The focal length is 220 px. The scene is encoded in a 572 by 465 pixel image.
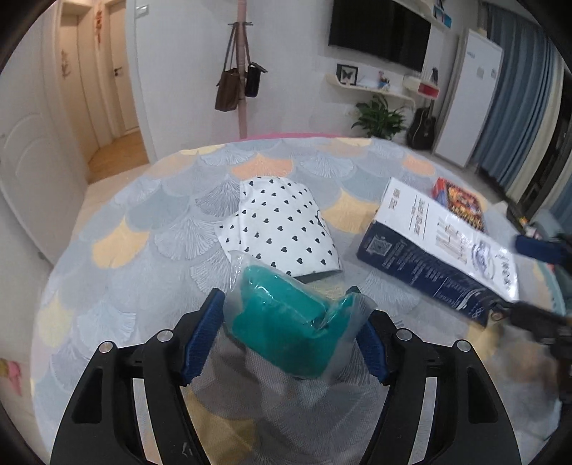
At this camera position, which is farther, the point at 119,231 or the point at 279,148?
the point at 279,148

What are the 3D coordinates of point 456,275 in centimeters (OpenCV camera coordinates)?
(11.3, 2.7, 11.2)

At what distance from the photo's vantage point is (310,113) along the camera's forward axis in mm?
1547

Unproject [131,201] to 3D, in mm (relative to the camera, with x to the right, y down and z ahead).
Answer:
(-156, -35, 179)

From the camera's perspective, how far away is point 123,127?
81.70 inches

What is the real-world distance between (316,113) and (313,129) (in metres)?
0.14

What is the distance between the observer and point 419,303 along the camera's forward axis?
0.432 ft

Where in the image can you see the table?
(150,228)

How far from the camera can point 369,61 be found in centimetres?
128.0

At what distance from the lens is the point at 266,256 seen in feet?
0.47

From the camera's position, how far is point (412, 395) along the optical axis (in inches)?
1.71

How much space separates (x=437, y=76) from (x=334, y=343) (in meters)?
2.75

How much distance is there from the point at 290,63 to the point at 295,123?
19.92 inches

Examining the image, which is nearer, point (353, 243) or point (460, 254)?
point (460, 254)

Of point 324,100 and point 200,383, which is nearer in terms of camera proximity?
point 200,383

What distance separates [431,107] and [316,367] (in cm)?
273.1

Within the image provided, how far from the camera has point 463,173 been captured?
1.91 metres

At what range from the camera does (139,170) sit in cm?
155.5
